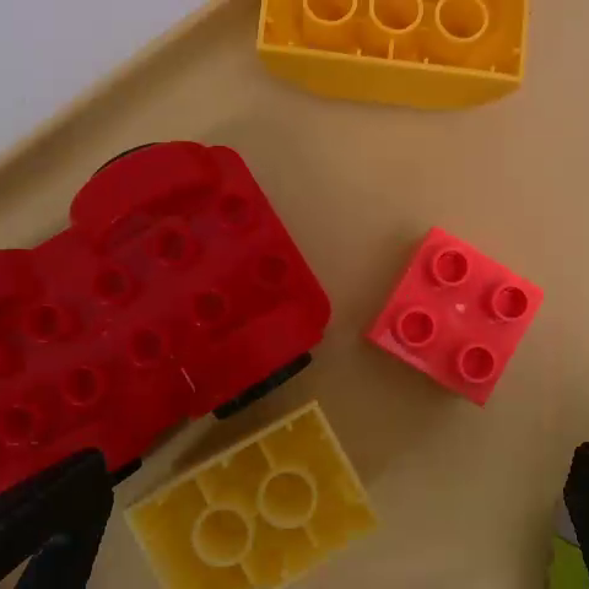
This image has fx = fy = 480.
What's the remaining forward stroke to the small red four-stud brick at <457, 314>, in inches?

approximately 1.2 inches

How far does the small red four-stud brick at <457, 314> sit to either side of the jaws, in inches?

right: 1.1 inches

